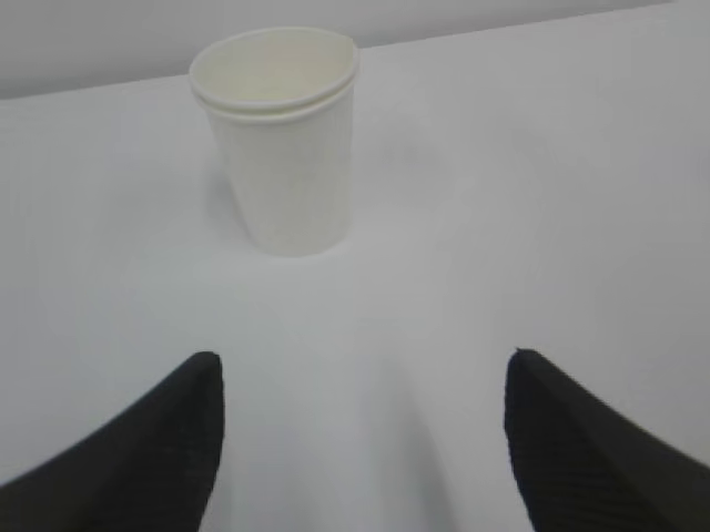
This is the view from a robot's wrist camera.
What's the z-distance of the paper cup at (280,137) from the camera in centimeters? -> It's roughly 21.1 cm from the lens.
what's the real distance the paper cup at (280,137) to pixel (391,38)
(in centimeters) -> It comes to 29.5 cm.
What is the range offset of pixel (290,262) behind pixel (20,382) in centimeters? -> It's 4.2 cm farther away.
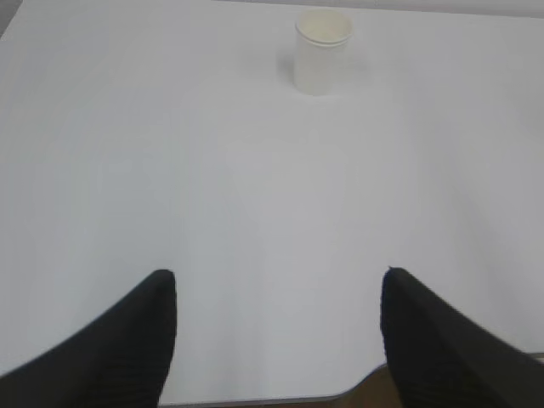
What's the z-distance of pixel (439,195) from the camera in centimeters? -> It's roughly 45.8 cm from the lens.
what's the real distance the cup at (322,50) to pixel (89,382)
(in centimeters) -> It comes to 46.7 cm.
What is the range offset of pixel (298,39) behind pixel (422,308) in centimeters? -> It's 39.8 cm farther away.
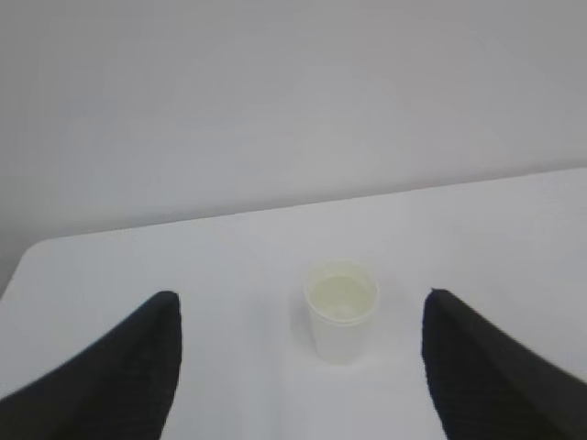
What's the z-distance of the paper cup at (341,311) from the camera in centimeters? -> It's roughly 46.5 cm from the lens.
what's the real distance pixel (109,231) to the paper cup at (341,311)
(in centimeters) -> It comes to 37.6 cm.
